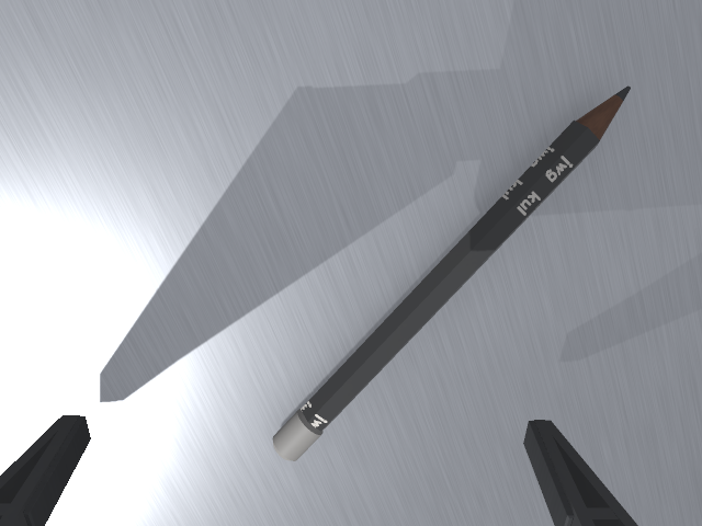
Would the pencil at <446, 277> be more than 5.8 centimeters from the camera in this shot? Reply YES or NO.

YES.

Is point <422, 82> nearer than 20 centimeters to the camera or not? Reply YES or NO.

YES.

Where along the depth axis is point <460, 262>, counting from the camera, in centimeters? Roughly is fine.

Approx. 11 centimeters.

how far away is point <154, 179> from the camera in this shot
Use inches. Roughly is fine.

Approx. 4 inches.

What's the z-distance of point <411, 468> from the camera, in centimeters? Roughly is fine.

Approx. 13 centimeters.

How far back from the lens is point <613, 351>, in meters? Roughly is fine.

Approx. 0.13 meters.

